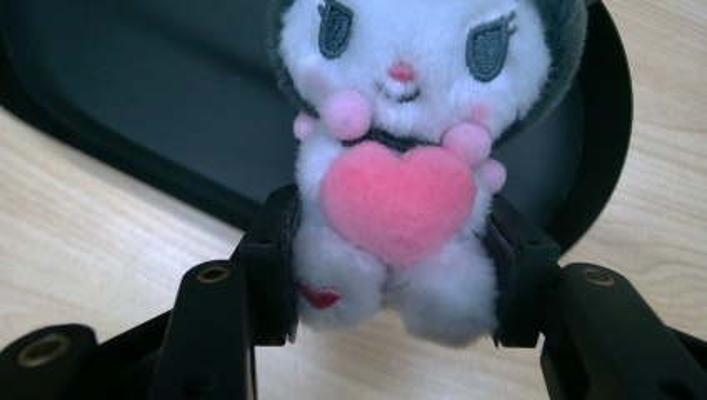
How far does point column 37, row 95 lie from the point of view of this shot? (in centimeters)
Around 17 cm.
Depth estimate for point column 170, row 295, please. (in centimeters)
Around 17 cm.
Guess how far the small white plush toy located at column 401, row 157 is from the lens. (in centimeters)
Around 6 cm.
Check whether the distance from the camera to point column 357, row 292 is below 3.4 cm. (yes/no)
No.
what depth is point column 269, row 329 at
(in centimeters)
Around 7 cm.
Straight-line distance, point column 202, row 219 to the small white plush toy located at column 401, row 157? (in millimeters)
Around 137 mm.
